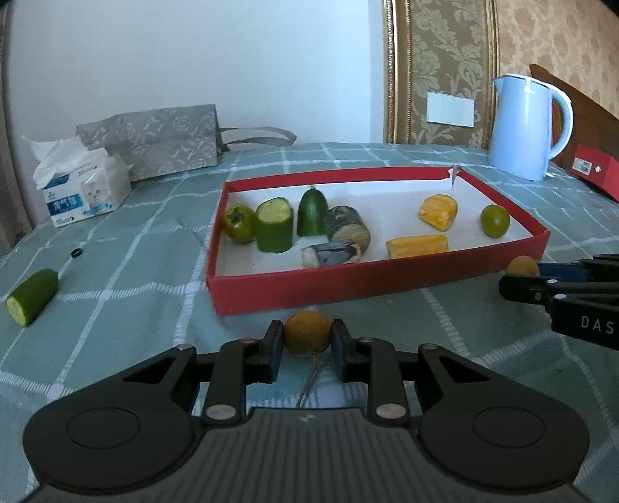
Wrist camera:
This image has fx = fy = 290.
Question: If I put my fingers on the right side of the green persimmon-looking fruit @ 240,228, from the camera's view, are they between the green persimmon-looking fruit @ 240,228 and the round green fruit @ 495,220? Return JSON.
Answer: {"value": "yes"}

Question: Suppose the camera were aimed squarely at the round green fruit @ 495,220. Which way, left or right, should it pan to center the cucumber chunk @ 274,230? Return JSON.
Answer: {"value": "left"}

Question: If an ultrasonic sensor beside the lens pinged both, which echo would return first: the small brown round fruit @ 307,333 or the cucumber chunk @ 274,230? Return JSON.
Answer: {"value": "the small brown round fruit"}

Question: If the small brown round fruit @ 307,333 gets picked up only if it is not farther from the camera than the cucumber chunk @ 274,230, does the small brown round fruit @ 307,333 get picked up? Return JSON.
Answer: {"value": "yes"}

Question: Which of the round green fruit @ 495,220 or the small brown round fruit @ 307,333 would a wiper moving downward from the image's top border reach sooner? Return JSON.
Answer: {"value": "the round green fruit"}

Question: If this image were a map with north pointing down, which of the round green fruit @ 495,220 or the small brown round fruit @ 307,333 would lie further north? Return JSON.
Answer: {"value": "the small brown round fruit"}

